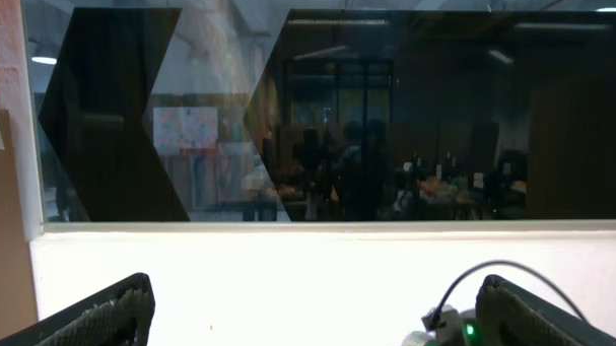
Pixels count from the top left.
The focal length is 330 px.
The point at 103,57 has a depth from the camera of 61.2 cm.
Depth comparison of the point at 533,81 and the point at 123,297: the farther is the point at 533,81.
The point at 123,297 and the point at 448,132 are 64.5 cm apart.
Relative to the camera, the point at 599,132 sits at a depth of 63.4 cm.
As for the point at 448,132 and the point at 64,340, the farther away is the point at 448,132.
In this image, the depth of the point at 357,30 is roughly 60.7 cm.
